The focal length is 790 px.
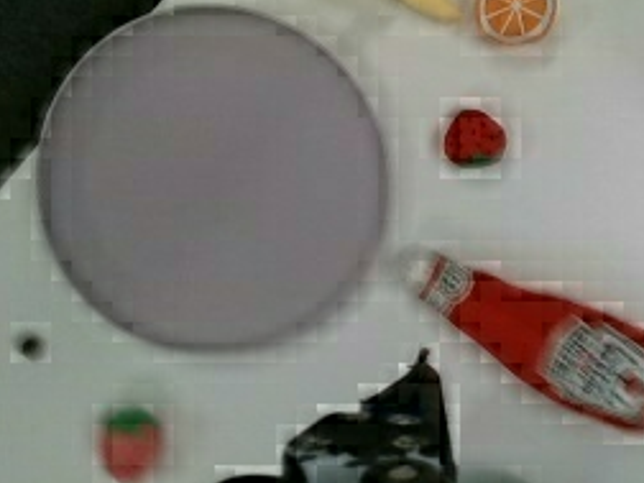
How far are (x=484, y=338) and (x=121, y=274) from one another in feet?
0.87

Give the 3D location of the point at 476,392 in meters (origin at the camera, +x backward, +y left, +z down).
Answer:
(-0.573, -0.114, 0.112)

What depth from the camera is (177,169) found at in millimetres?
587

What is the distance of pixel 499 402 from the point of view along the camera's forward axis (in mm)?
572

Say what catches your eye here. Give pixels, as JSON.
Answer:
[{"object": "Ketchup", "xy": [543, 338]}]

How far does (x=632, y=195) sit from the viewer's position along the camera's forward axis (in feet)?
1.89

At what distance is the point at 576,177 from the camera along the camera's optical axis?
578 mm

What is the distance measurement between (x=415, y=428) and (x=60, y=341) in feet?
1.67

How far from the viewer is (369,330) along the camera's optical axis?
1.906 feet

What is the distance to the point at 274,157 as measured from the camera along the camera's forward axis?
0.58m

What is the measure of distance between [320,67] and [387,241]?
0.14 m

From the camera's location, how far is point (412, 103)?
584 mm

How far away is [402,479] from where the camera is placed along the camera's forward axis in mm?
107

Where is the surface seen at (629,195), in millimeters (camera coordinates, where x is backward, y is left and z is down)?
(-575, -231, -35)

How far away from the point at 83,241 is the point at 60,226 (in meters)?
0.02
